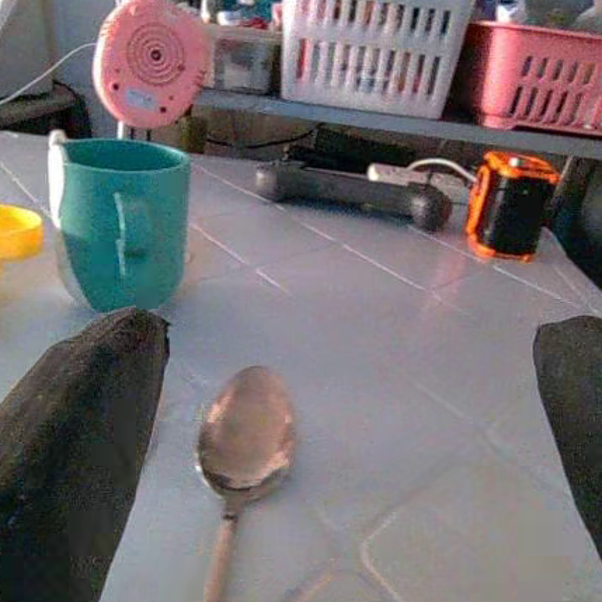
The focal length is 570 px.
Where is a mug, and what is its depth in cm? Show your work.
Position in the image: (117, 190)
Endpoints: (54, 219), (186, 227)
Size in the image = sqrt((186 - 54)^2 + (227 - 219)^2) = 132 px
Actual size: about 7.5 cm
Distance = focal length * actual size / size in the image = 570 * 7.5 / 132 = 32.4 cm
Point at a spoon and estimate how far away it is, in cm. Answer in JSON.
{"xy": [244, 445], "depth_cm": 24.7}
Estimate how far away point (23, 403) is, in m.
0.07
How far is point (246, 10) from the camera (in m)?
0.89
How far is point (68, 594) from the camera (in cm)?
6.5
